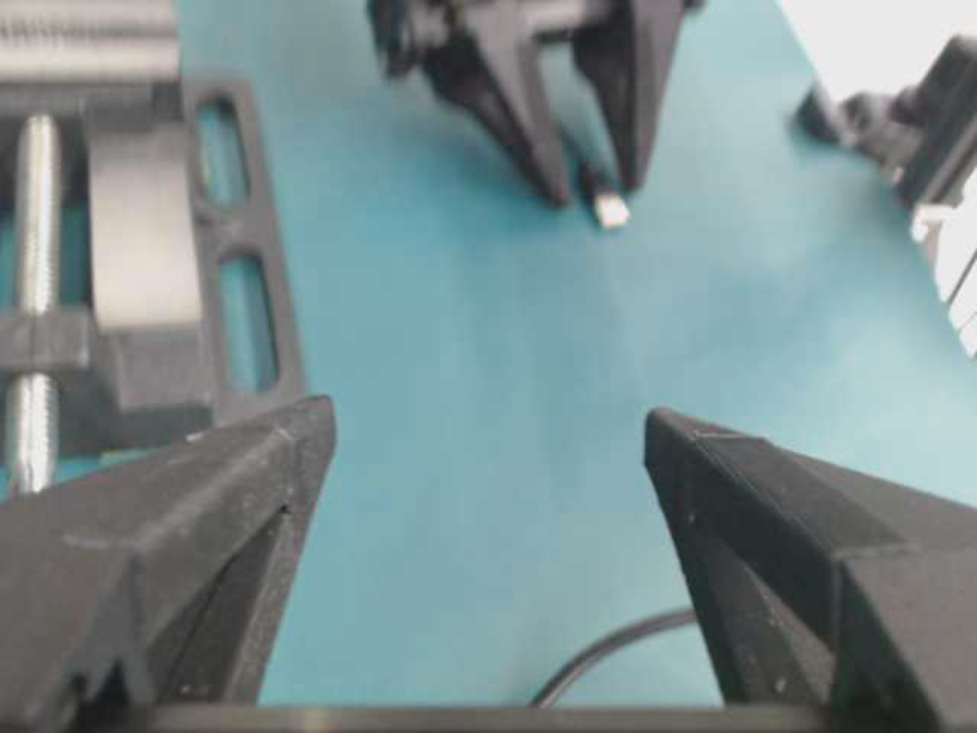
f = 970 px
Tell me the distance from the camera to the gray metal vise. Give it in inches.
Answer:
12.6 in
